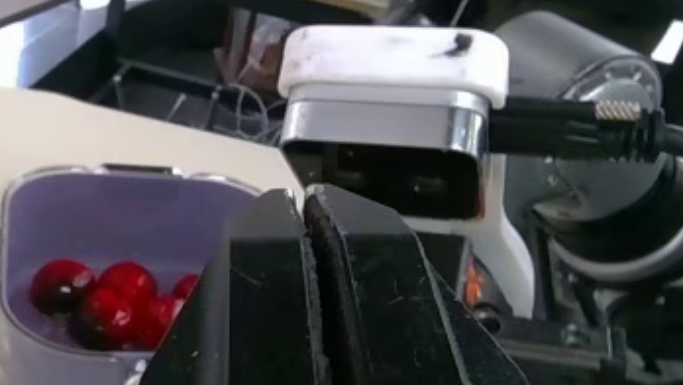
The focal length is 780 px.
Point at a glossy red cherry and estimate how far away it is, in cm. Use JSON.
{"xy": [63, 281], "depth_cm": 37.9}
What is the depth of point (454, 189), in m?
0.157
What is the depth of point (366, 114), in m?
0.153
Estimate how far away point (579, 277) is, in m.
0.310
